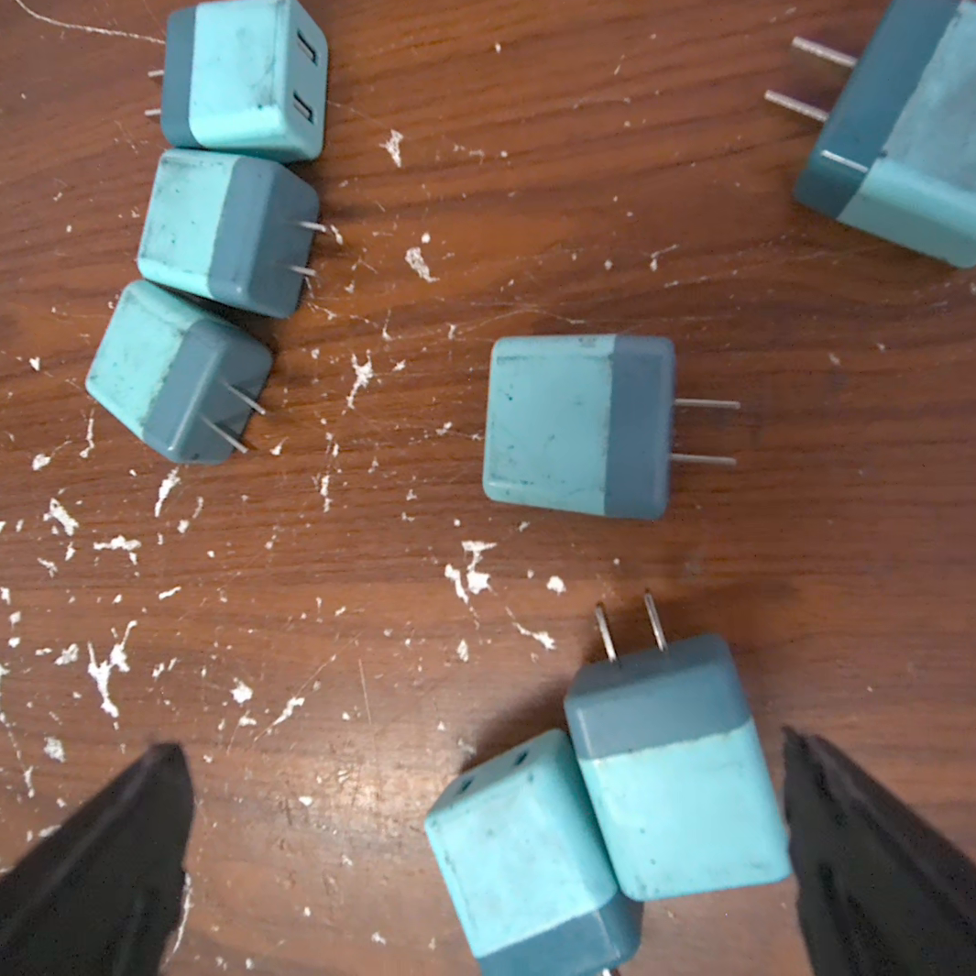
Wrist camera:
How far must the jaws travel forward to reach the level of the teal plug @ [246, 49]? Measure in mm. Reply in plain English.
The forward distance from the fingertips along the approach axis to the teal plug @ [246, 49] is 156 millimeters.
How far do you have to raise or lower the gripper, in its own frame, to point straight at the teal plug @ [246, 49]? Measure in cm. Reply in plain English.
The gripper's vertical error to the teal plug @ [246, 49], expressed in its own frame, is 10.1 centimeters up.
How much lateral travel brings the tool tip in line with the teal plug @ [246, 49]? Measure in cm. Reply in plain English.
Centering the tool tip on the teal plug @ [246, 49] calls for a sideways translation of 6.8 centimeters to the left.
